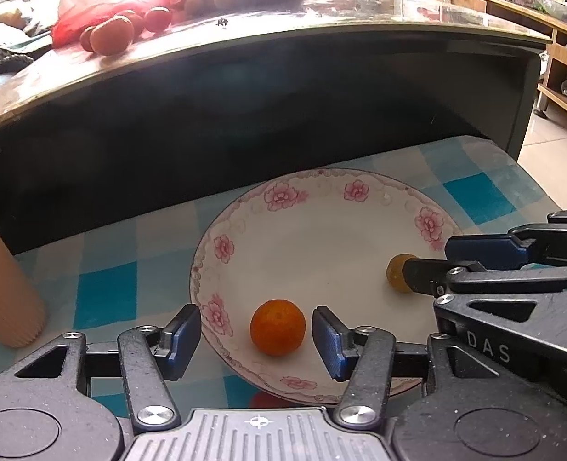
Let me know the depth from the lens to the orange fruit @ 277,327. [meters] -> That's 0.182 meters.
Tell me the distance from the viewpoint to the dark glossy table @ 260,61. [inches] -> It's 8.8 inches away.
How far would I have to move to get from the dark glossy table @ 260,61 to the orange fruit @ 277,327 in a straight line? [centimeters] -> My estimate is 17.7 centimeters.
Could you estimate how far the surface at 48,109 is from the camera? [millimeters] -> The camera is 191 millimeters from the surface at 48,109.
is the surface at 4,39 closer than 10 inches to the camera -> no
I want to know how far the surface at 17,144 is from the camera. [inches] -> Estimated at 8.0 inches.
